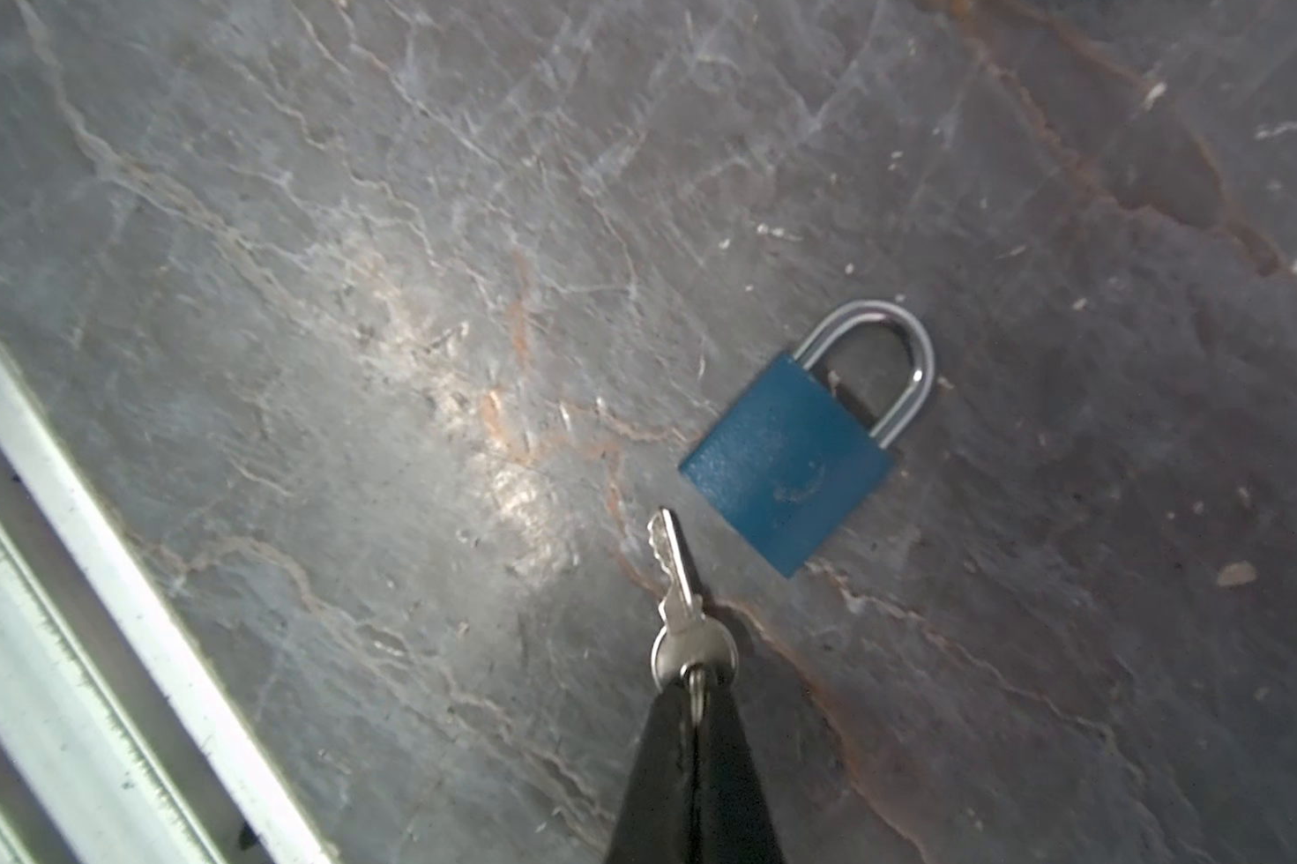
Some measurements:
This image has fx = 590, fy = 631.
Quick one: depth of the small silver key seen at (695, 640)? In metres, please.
~0.101 m.
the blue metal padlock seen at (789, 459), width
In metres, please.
~0.024 m.
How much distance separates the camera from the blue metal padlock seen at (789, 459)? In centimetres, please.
~9.1 cm.
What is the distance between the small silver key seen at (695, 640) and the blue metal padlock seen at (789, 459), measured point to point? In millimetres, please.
~34 mm.
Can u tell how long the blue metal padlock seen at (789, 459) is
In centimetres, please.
~4.2 cm.
